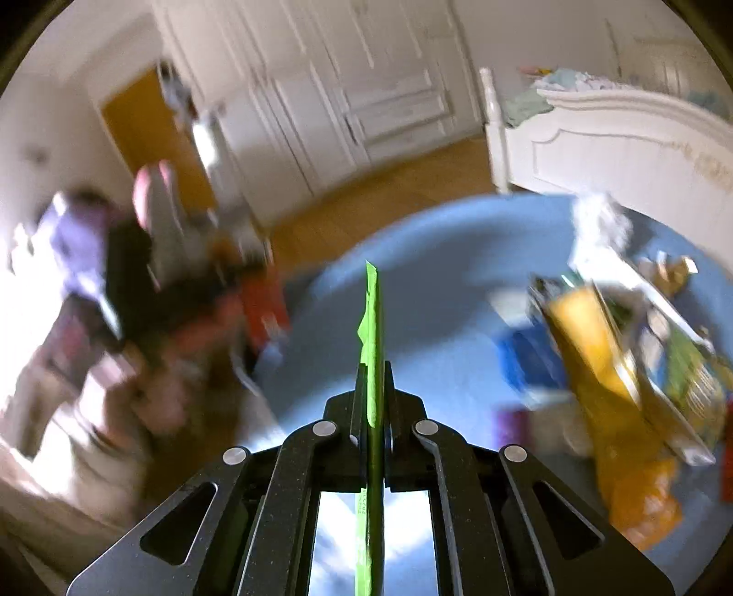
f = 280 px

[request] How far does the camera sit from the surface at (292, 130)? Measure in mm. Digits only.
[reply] 1694
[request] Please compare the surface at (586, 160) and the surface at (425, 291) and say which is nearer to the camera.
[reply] surface at (425, 291)
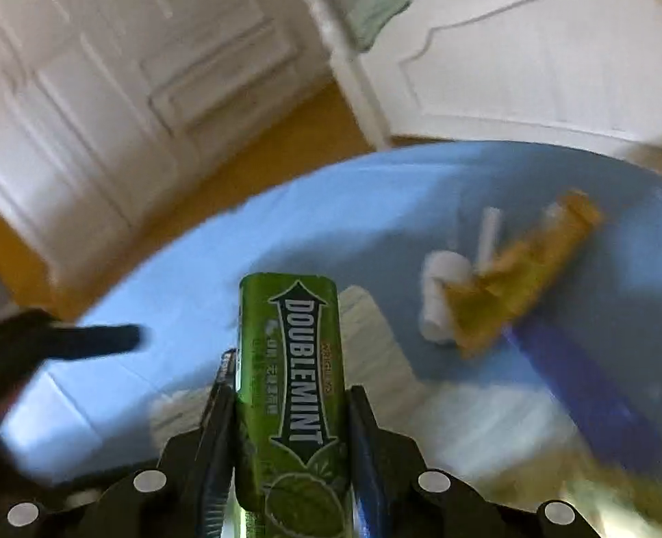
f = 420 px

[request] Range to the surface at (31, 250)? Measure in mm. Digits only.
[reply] 1678
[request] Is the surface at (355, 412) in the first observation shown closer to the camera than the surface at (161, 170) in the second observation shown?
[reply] Yep.
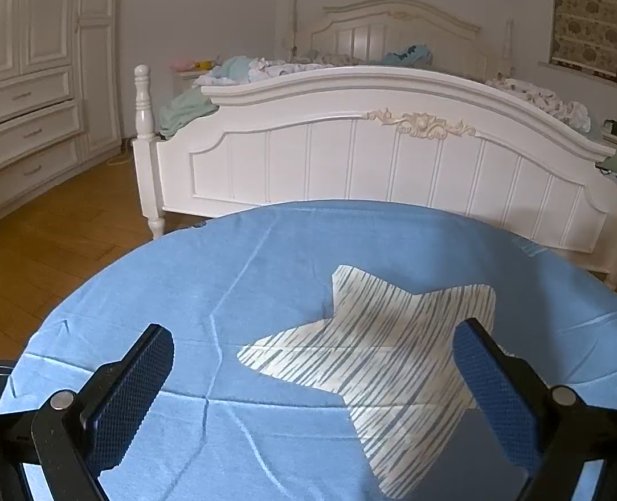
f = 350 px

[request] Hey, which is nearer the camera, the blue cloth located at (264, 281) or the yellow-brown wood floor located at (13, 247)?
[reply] blue cloth
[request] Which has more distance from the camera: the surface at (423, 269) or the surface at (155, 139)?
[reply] surface at (155, 139)
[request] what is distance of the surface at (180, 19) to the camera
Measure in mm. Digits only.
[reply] 2198
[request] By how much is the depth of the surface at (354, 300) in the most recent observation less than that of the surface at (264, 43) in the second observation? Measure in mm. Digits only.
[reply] 1821
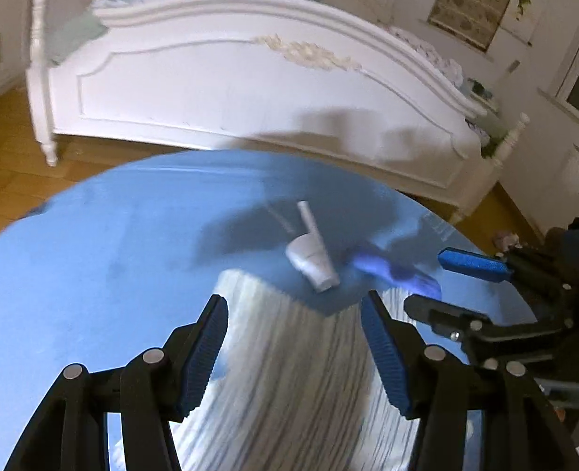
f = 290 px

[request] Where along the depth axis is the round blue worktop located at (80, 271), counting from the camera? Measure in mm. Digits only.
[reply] 152
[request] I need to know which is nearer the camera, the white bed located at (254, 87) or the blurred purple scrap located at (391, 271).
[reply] blurred purple scrap
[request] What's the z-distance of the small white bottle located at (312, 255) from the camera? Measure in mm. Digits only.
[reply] 206
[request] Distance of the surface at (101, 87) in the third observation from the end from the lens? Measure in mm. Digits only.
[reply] 1649
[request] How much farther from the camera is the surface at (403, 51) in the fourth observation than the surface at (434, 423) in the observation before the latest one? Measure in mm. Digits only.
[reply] 498
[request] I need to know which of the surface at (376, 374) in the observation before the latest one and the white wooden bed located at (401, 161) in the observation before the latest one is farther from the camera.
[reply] white wooden bed located at (401, 161) in the observation before the latest one
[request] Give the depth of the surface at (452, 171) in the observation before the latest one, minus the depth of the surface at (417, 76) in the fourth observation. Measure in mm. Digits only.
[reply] 228
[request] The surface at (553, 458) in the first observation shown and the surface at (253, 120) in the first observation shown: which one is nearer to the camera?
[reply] surface at (553, 458) in the first observation shown
